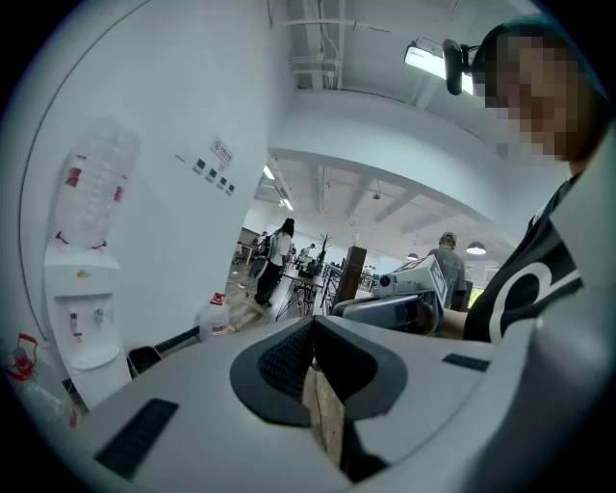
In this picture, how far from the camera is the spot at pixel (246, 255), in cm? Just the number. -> 474.3
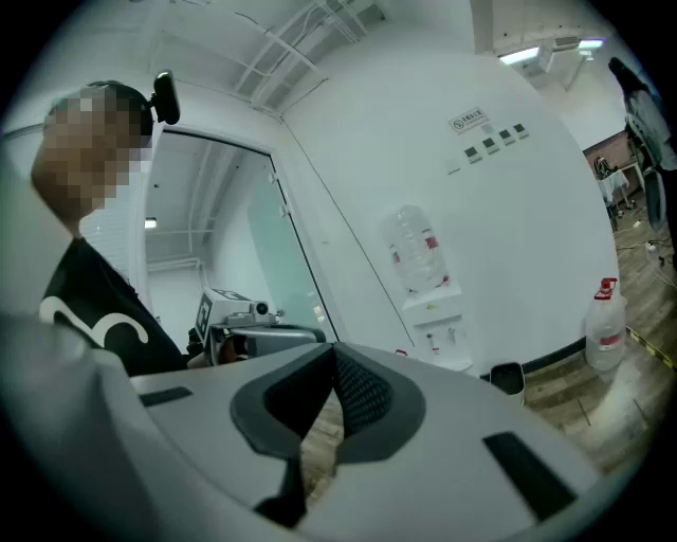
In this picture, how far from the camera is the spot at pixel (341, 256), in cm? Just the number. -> 121.2
